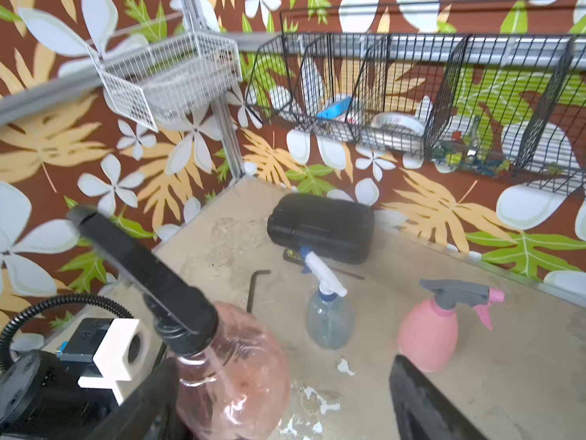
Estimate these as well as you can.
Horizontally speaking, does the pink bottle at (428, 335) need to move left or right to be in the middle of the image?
left
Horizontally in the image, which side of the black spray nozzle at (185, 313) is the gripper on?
right
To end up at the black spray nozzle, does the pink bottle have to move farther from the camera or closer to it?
closer
